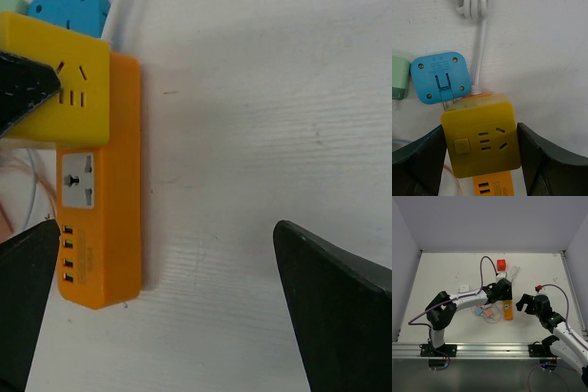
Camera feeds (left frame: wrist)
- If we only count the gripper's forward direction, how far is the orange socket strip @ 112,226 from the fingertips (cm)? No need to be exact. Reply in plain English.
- Ignoring sideways offset, the orange socket strip @ 112,226 is ahead of the fingertips along the approach axis by 4cm.
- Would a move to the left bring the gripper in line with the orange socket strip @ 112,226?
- Yes
